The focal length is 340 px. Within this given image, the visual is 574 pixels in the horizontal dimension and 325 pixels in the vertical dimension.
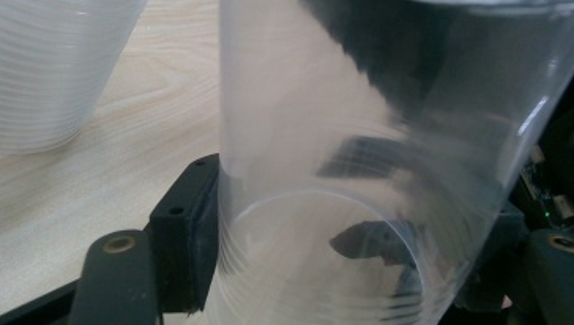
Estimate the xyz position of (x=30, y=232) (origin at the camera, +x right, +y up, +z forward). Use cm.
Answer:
(-10.8, -2.9, 14.3)

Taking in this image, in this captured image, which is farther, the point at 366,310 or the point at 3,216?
the point at 3,216

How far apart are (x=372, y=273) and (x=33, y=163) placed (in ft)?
0.524

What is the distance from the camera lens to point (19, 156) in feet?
0.505

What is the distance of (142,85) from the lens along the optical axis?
0.220m

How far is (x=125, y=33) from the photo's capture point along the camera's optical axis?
13.8 centimetres

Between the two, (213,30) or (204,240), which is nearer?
(204,240)

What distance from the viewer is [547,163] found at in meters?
0.163

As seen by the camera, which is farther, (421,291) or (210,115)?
(210,115)

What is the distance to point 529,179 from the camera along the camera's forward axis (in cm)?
16.5

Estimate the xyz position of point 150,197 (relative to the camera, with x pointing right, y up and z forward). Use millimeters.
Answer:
(-74, -19, 186)

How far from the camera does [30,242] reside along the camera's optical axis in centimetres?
14.2

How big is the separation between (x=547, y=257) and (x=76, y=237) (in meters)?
0.170

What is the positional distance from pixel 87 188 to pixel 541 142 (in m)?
0.223

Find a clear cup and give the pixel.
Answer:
(331, 204)

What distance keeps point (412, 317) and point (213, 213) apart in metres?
0.051

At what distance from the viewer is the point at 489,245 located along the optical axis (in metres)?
0.075

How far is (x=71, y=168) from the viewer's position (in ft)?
0.547
